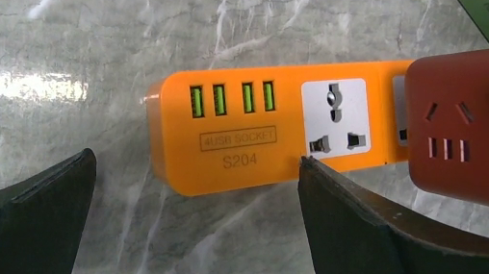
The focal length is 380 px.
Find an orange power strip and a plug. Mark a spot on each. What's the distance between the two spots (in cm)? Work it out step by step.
Orange power strip: pixel (270, 127), depth ≈ 15.6 cm
Plug: pixel (467, 127), depth ≈ 13.2 cm
Gap across the image ≈ 6.7 cm
Depth gap = 15.6 − 13.2 = 2.4 cm
Straight-line distance = √(gap across the image² + depth gap²) = √(6.7² + 2.4²) = 7.1 cm
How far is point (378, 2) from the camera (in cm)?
21.3
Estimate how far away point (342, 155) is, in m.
0.17
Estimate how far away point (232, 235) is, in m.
0.18
